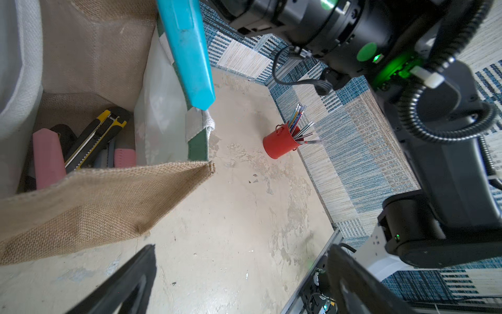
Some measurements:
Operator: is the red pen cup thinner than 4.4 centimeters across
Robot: nope
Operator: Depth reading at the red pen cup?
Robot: 62.5 centimeters
